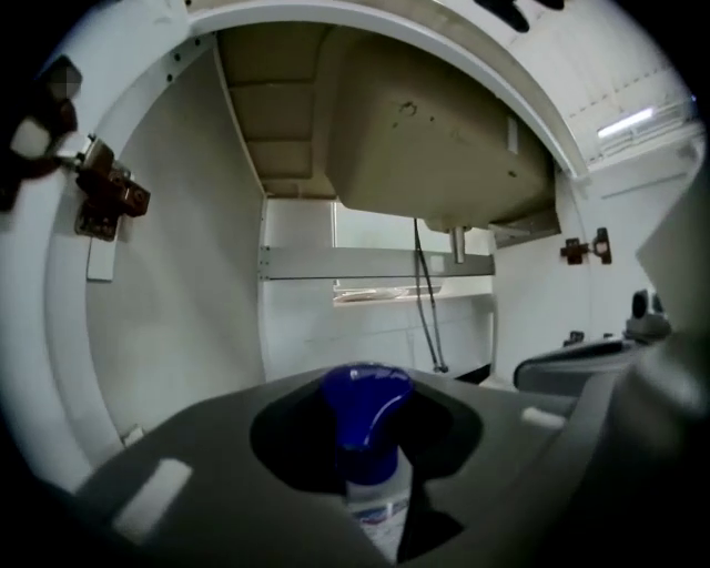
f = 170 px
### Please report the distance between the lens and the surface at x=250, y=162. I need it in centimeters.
26.5

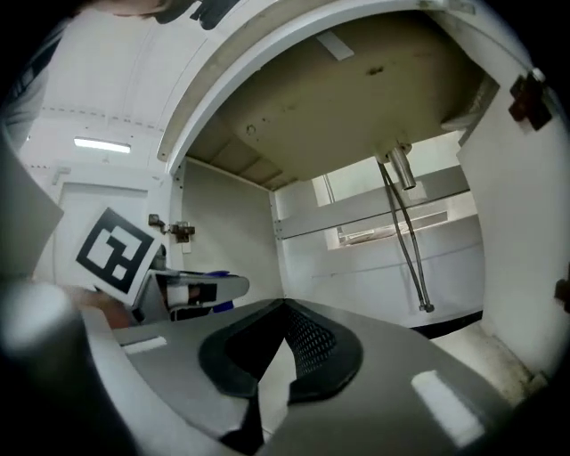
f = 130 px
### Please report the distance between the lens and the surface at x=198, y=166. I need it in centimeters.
33.5

